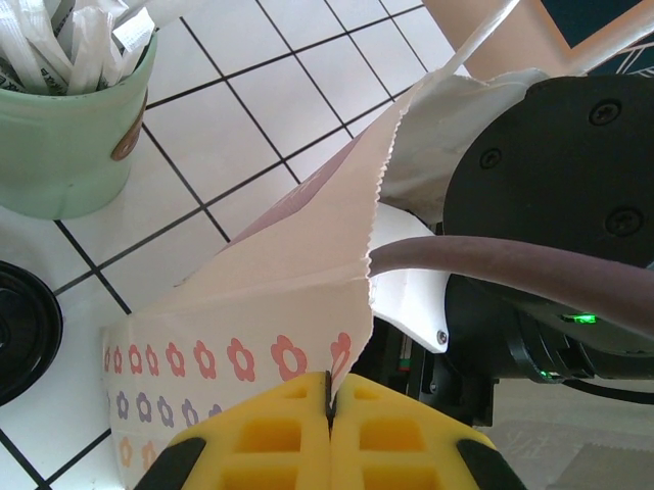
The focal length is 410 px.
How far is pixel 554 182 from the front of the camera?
0.303 feet

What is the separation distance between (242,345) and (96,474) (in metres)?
0.227

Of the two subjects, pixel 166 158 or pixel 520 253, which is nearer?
pixel 520 253

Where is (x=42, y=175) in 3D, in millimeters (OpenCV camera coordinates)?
(-164, -42, 232)

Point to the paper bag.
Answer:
(297, 255)

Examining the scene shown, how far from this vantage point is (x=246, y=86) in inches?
16.23

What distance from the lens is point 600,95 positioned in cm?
9.1

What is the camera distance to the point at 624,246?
77 millimetres

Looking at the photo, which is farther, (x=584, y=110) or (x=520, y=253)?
(x=584, y=110)

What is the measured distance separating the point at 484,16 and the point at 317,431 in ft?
2.386

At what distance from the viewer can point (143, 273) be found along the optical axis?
31.6 centimetres

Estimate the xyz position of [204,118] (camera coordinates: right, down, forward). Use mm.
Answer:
(-113, -121, 379)

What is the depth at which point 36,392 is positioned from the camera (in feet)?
0.862

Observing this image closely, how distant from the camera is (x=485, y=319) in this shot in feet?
0.554

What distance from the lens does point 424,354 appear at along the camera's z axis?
7.00 inches

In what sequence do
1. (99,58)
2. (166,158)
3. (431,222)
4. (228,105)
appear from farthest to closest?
(228,105)
(166,158)
(431,222)
(99,58)

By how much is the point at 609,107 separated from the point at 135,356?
228mm

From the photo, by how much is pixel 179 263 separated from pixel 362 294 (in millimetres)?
277
